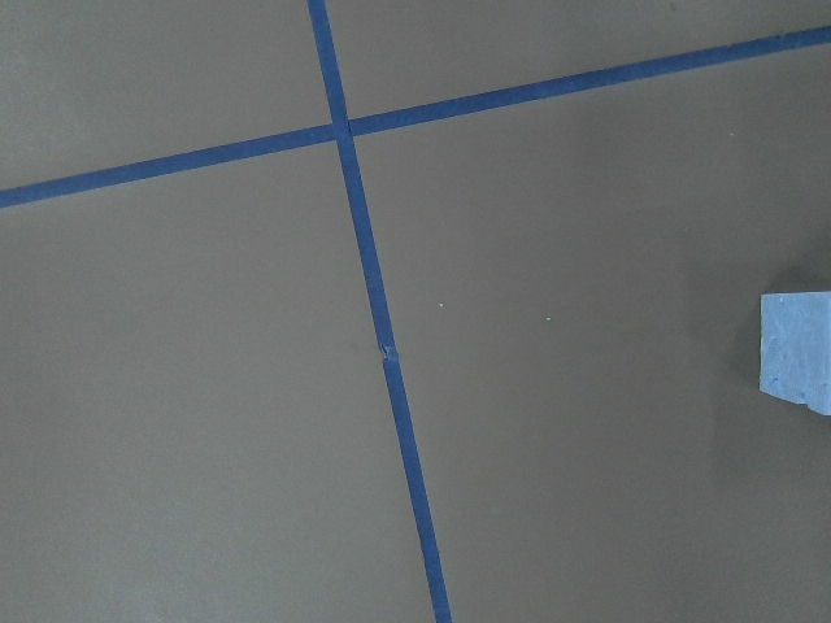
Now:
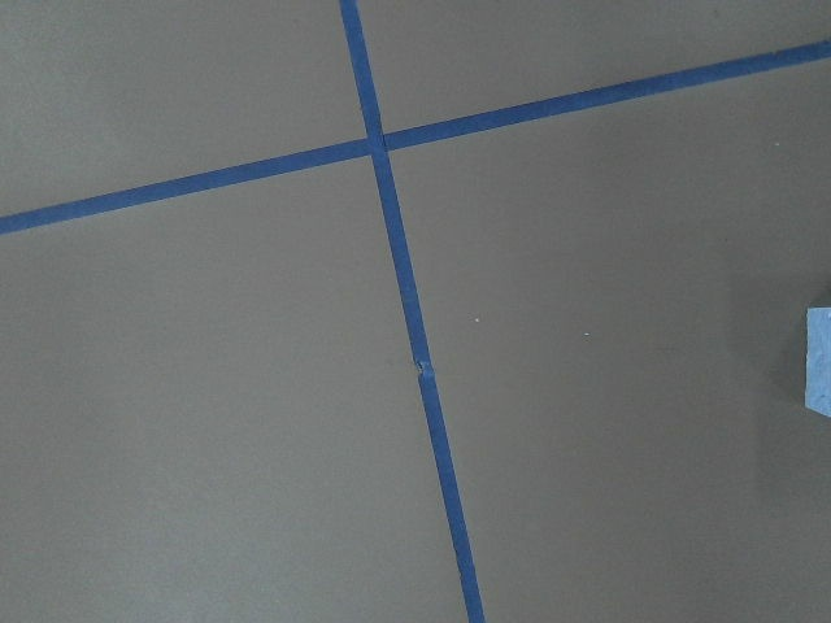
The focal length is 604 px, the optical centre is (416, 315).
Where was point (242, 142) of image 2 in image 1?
[206, 126]
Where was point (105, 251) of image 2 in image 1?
[66, 234]
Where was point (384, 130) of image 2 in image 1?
[349, 116]
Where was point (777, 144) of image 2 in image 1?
[731, 135]
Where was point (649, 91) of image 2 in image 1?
[609, 81]
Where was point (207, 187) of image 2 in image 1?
[170, 171]
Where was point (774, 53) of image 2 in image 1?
[729, 47]
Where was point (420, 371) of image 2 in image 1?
[384, 356]
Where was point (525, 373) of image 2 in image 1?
[488, 358]
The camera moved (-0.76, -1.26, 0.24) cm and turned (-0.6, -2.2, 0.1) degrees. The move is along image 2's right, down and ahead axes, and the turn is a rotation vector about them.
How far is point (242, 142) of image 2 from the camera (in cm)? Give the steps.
In image 1: (206, 126)
Lens distortion: small
Corrected for the turn = (206, 126) rotated by (0.6, 2.2, -0.1) degrees = (231, 122)
Shift in y = 122 − 142 = -20 px
Pixels from centre = 122 − 315 = -193 px
Depth = (focal length × move down − pixels from centre × move ahead) / shift = (604 × (-1.26) − (-193) × 0.24) / (-20) = (-761.04 − (-46.32)) / (-20) = -714.72 / (-20) = 35.7 cm
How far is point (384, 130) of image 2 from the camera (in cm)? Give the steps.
In image 1: (349, 116)
Lens distortion: small
Corrected for the turn = (349, 116) rotated by (0.6, 2.2, -0.1) degrees = (372, 110)
Shift in y = 110 − 130 = -20 px
Pixels from centre = 110 − 315 = -205 px
Depth = (focal length × move down − pixels from centre × move ahead) / shift = (604 × (-1.26) − (-205) × 0.24) / (-20) = (-761.04 − (-49.2)) / (-20) = -711.84 / (-20) = 35.6 cm
